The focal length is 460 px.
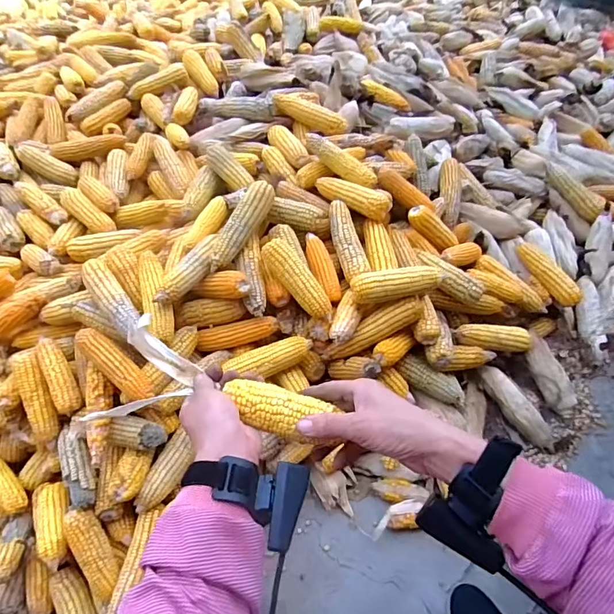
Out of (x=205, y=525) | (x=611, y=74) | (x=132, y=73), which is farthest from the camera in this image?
(x=611, y=74)

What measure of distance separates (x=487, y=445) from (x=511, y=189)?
1011 millimetres

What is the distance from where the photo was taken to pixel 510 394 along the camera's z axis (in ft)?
2.992

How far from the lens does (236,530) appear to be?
1.117 feet

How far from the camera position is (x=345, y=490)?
33.76 inches

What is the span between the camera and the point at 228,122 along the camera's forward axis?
3.811 ft

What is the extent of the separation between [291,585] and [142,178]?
95.6 centimetres

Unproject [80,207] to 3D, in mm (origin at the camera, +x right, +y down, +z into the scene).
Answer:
(-518, -228, 1041)

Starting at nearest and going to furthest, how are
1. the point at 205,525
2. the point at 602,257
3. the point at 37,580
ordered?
the point at 205,525 → the point at 37,580 → the point at 602,257

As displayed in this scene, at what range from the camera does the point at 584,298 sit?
1014 mm

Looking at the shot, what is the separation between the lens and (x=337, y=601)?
0.764 meters

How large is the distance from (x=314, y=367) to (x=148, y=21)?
5.175 ft

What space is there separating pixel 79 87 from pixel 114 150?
38.2cm

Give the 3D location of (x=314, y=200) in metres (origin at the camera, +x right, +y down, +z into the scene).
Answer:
(0.017, -0.228, 0.975)

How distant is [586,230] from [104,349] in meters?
1.149

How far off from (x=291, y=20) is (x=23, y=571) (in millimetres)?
1753

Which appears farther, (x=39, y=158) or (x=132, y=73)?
(x=132, y=73)

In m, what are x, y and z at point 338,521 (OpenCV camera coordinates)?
(0.057, 0.394, 0.837)

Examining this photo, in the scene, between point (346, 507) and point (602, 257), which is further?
point (602, 257)

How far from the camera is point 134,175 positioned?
1.103 meters

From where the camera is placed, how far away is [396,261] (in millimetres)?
879

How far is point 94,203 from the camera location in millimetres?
1037

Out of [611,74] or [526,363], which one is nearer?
[526,363]
